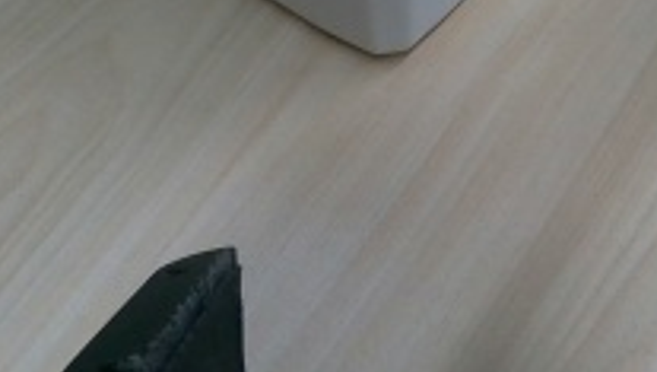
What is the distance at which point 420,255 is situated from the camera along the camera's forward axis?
183mm

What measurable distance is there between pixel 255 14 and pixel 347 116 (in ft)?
0.16

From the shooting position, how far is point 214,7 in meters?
0.23

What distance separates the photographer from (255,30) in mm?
223

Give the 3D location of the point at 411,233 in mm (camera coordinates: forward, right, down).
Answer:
(187, 23, 13)

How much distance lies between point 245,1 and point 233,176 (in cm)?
6.2

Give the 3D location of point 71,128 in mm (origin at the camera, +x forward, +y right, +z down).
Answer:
(215, -75, -16)

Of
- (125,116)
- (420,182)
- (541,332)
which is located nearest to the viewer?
(541,332)

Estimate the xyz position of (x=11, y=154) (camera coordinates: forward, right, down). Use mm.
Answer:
(214, -93, -9)

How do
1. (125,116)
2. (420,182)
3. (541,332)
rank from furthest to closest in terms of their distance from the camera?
(125,116)
(420,182)
(541,332)

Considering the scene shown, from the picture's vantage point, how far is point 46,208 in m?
0.20

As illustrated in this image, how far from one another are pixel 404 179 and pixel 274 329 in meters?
0.06

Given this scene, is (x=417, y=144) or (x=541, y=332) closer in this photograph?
(x=541, y=332)

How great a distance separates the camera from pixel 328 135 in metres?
0.20

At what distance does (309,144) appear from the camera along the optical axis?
0.20 m

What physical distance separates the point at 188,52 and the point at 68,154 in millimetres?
47

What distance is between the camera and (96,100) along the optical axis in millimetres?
219

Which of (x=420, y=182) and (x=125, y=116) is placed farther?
(x=125, y=116)

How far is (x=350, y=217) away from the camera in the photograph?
19.1cm

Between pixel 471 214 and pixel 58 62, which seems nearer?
pixel 471 214

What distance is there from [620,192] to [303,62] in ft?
0.33

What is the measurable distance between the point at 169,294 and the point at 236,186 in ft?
0.37

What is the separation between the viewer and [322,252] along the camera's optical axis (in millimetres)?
188
